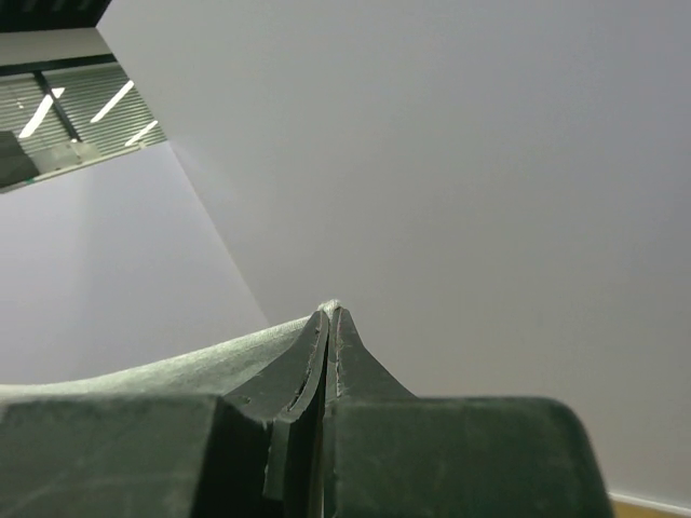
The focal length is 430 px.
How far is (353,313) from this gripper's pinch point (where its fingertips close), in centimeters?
76.7

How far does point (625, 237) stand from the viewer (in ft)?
1.793

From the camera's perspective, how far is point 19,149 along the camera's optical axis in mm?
1892

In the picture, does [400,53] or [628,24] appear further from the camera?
[400,53]

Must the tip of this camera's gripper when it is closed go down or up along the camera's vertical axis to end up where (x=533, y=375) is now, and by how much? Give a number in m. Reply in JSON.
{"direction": "down", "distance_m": 0.176}

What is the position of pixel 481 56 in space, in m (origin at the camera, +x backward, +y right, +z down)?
(-0.533, 0.168, -0.259)

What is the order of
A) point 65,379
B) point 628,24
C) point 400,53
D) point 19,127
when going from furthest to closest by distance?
point 19,127 → point 65,379 → point 400,53 → point 628,24

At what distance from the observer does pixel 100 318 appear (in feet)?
2.829

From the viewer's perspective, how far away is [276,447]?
49 millimetres

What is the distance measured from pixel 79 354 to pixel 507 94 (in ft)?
2.887

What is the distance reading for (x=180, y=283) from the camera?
0.987m

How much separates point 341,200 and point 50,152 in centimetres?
195.3

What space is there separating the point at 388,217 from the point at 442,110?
0.206 meters

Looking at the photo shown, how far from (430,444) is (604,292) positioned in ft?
2.191

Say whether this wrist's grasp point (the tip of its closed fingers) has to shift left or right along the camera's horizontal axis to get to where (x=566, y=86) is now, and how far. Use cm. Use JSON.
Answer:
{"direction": "right", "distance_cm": 26.5}

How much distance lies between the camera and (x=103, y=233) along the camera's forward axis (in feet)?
2.880

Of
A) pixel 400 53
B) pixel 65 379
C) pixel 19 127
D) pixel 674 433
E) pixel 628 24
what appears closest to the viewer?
pixel 628 24

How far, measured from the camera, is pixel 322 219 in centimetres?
82.6

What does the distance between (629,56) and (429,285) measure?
1.428 ft

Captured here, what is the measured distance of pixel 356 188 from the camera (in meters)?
0.743

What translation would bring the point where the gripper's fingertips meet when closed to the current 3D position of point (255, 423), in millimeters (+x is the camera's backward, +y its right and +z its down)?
(106, -4, -3)

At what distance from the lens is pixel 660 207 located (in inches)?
20.05

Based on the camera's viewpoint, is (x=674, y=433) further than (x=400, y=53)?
Yes

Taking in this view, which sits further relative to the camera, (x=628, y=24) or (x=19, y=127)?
(x=19, y=127)

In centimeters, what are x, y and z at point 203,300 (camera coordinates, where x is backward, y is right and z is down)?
(-102.2, -34.6, 9.2)

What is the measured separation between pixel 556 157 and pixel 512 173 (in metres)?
0.060

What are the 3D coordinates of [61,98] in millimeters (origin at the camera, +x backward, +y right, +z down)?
(-2385, -1622, -925)
